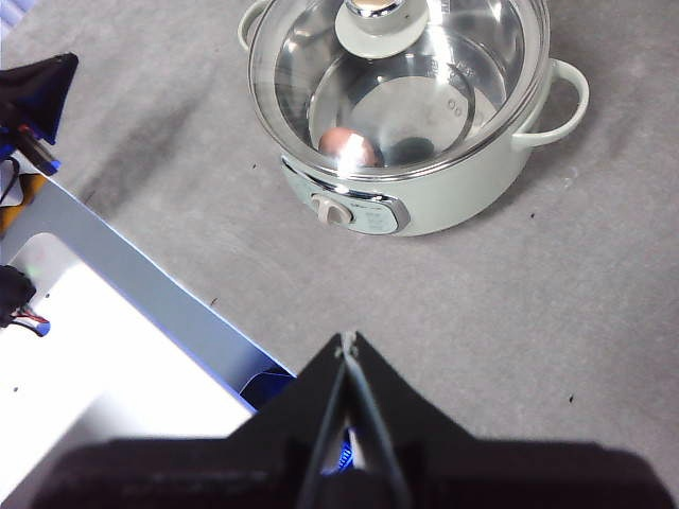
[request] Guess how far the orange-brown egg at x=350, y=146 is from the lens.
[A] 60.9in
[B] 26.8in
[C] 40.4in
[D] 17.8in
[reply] D
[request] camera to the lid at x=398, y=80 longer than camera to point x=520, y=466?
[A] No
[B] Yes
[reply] B
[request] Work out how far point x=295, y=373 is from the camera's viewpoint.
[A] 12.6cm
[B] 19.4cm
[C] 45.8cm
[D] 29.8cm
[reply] C
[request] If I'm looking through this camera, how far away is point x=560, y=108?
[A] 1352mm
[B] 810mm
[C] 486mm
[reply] C
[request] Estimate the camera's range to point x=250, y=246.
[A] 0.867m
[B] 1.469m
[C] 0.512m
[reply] C
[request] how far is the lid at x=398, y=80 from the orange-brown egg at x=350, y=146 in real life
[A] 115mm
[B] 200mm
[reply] A
